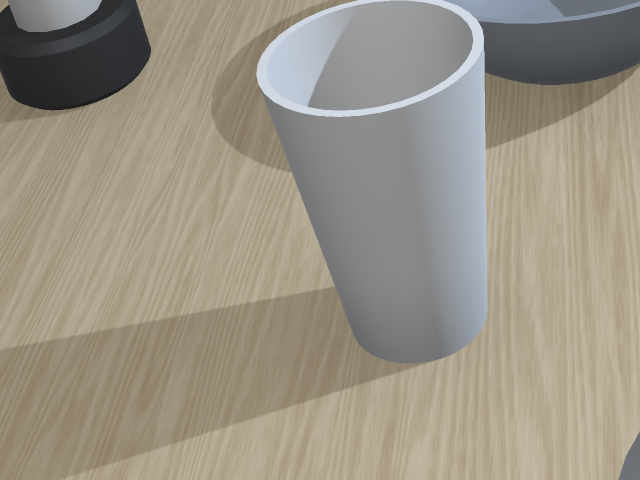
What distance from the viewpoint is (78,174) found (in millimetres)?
521

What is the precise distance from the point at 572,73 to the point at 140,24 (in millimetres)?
211

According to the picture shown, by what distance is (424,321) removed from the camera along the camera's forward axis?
1.248 feet

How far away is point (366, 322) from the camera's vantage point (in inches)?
15.27

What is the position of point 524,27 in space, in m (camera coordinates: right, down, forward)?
(0.075, -0.078, 0.448)

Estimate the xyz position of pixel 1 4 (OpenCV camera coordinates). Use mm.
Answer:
(-174, -129, 672)

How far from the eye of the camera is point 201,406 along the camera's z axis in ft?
1.303

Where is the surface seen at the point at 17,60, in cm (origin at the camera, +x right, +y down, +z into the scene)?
(-13.6, -8.0, 55.0)

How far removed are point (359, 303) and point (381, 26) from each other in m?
0.086

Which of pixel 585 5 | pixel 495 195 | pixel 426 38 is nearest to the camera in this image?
pixel 426 38

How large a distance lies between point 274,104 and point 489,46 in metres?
0.151

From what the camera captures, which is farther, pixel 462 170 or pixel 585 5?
pixel 585 5

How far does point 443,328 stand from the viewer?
38.5cm

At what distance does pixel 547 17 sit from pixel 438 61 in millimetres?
183

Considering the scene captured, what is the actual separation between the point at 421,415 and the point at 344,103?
0.100 metres

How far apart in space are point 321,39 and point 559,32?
0.114 meters

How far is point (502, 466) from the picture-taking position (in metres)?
0.354

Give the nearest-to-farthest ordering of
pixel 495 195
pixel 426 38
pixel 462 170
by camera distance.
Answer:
pixel 462 170 < pixel 426 38 < pixel 495 195

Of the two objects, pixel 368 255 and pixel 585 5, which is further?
pixel 585 5

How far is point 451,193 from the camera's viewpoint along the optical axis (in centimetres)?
35.1

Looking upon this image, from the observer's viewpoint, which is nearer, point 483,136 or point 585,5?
point 483,136

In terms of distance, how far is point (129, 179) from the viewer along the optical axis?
0.510 m

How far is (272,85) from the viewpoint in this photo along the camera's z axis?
35.6cm
